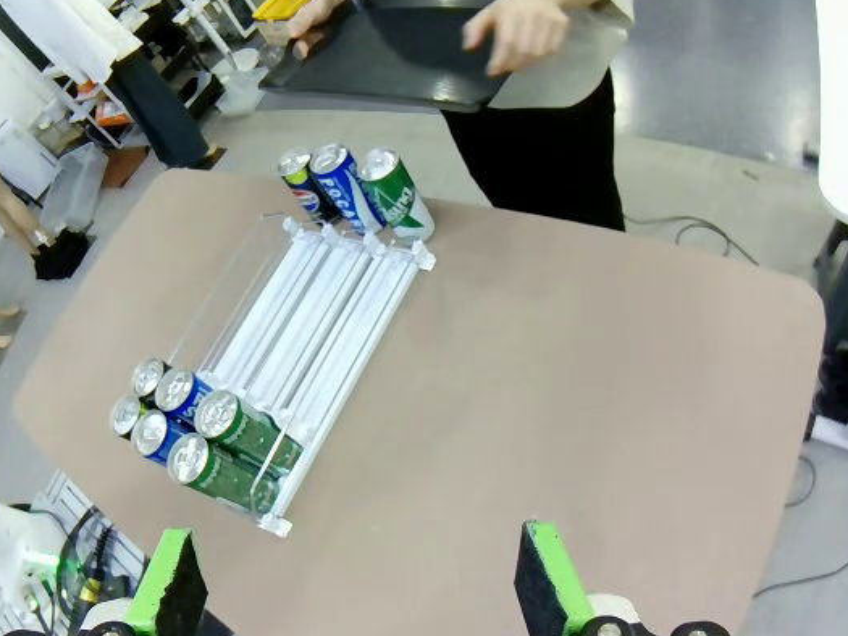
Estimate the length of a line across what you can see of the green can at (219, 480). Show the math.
Actual span: about 4.5 cm
Edges: (212, 496), (232, 457)
Span in pixels = sqrt((232 - 212)^2 + (496 - 457)^2) = 44 px
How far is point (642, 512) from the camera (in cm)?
48.9
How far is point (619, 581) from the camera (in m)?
0.469
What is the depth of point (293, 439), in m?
0.655
